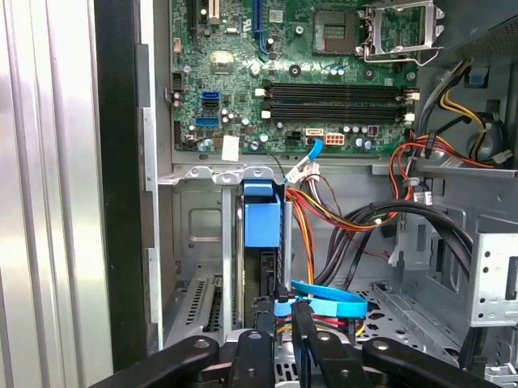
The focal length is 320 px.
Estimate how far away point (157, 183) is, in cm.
17.8
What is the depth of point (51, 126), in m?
0.33
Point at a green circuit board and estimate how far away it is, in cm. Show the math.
Position in the image: (227, 42)
Edge pixels: (171, 77), (416, 77)
Size in pixels = 416 − 171 = 245 px
True size ≈ 24.5 cm
Distance from the camera = focal length × true size ÷ size in pixels = 320 × 24.5 ÷ 245 = 32.0 cm
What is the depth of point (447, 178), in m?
0.28
